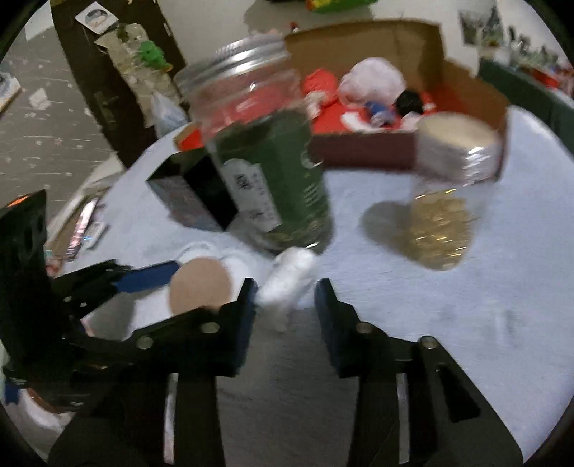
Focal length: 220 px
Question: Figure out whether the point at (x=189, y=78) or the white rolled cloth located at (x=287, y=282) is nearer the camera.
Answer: the point at (x=189, y=78)

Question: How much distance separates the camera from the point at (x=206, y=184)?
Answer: 16.3 cm

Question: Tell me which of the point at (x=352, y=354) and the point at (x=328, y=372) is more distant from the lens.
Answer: the point at (x=328, y=372)

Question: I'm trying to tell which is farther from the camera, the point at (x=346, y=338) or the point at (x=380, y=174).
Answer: the point at (x=380, y=174)

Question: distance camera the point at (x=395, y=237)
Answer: 13.0 cm

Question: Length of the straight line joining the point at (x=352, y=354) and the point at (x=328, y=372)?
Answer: 3.7 cm

